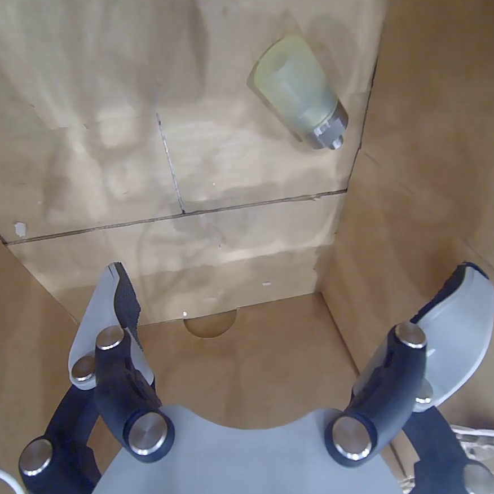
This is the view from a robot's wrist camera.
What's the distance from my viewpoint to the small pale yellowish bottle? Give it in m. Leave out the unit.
0.133
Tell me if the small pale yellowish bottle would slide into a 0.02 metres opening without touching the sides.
No.
